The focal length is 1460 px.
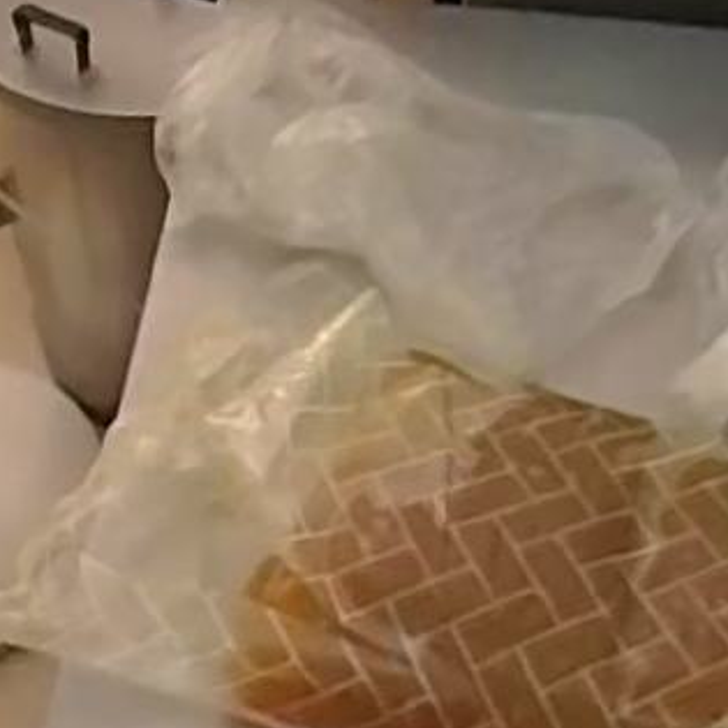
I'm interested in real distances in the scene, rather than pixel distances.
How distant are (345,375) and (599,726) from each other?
0.18m

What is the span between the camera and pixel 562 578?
0.60 m

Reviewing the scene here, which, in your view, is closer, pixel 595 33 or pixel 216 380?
pixel 216 380

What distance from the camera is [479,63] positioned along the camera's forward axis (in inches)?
36.44

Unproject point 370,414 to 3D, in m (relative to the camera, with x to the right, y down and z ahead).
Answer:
(0.003, 0.022, 0.661)

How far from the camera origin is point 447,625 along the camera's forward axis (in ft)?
1.93

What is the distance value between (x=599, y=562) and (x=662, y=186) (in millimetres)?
276

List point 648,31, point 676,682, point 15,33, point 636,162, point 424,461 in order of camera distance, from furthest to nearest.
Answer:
1. point 15,33
2. point 648,31
3. point 636,162
4. point 424,461
5. point 676,682

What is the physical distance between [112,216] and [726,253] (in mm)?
882

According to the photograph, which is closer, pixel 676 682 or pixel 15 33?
pixel 676 682

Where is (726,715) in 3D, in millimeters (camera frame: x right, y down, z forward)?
(135, 129, 568)

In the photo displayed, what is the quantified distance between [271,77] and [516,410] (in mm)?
275

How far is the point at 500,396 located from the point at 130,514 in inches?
6.97

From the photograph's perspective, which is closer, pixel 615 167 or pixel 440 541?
pixel 440 541

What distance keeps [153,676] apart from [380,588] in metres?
0.10

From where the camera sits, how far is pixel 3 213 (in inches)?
59.55

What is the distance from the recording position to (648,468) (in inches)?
25.55

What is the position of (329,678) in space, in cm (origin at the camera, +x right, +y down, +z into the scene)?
(-1.4, 12.2, 59.2)

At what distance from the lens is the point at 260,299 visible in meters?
0.74

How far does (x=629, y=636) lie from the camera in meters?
0.59

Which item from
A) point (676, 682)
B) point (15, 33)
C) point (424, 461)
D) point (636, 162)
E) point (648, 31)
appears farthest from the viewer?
point (15, 33)

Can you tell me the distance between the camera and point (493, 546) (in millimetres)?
614

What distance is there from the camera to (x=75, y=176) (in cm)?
143.5
